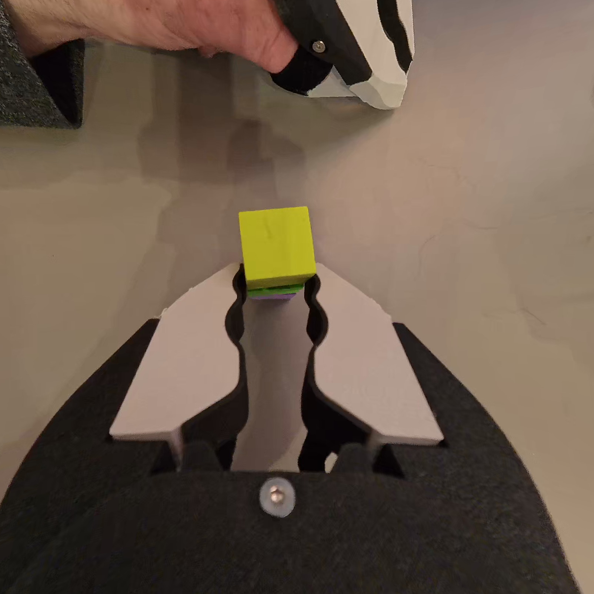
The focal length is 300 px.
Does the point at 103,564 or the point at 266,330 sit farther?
the point at 266,330

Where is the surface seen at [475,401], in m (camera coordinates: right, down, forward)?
(0.041, 0.024, 0.073)

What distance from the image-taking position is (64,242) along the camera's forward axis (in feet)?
0.540

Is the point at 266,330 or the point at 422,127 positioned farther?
the point at 422,127

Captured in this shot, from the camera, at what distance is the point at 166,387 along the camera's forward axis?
0.230ft

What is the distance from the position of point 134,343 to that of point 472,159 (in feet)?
0.760

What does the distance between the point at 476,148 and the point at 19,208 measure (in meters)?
0.290

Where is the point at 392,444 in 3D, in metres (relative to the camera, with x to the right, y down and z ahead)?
(0.019, 0.030, 0.064)

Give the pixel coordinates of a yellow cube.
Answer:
(276, 243)

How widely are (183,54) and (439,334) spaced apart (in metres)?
0.243

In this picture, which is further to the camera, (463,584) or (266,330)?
(266,330)

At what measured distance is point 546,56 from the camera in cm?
22.3

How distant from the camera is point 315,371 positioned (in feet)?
0.254

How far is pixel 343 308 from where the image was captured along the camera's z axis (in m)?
0.100

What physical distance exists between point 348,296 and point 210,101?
0.165m

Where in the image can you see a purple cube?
[274,297]

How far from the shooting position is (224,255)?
0.585 ft

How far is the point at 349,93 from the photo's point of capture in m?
0.185

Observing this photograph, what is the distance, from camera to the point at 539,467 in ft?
0.638
